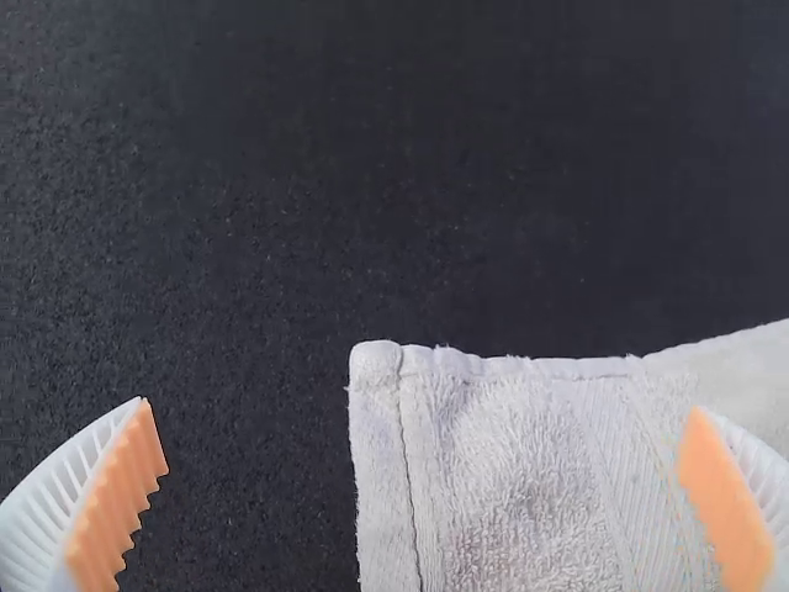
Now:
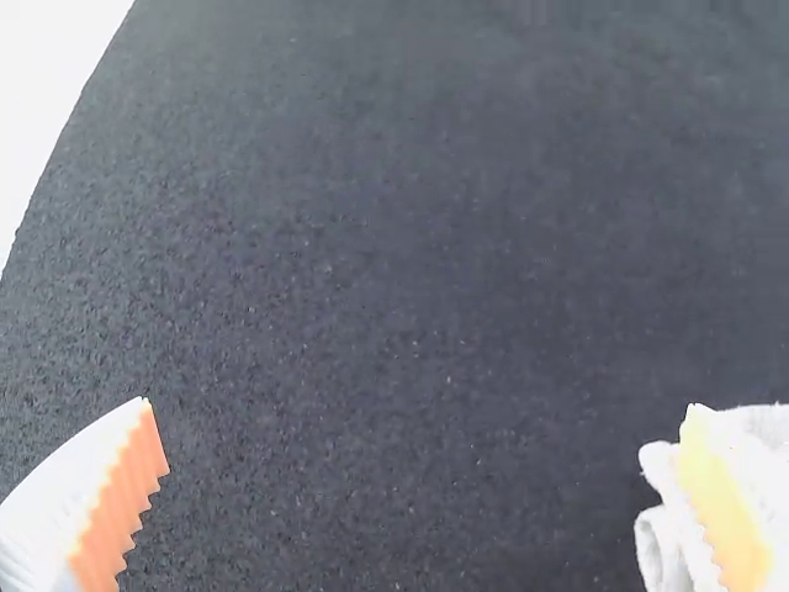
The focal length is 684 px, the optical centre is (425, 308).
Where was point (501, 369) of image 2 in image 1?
[329, 237]
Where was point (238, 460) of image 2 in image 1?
[50, 387]
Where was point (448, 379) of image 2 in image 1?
[267, 257]
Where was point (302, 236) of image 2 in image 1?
[110, 121]
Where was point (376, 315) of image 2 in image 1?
[185, 194]
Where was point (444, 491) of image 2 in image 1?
[271, 394]
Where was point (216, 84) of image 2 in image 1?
out of view
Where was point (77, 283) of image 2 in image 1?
out of view
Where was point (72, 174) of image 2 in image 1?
out of view
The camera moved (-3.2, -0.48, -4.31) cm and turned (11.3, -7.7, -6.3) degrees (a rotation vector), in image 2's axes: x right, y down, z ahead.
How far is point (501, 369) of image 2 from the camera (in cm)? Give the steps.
In image 1: (329, 237)
Lens distortion: small
With the camera's turn undone = (329, 237) rotated by (-11.3, 7.7, 6.3) degrees = (423, 367)
Shift in x = 423 - 501 = -78 px
Pixels from centre = 423 - 425 = -2 px
Depth = (focal length × move right - pixels from centre × move ahead) / shift = (684 × (-3.2) - (-2) × (-4.31)) / (-78) = (-2188.8 - 8.62) / (-78) = -2197.42 / (-78) = 28.2 cm
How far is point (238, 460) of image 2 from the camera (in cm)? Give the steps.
In image 1: (50, 387)
Lens distortion: too large to triangulate
Depth by eye ≈ 24.3 cm
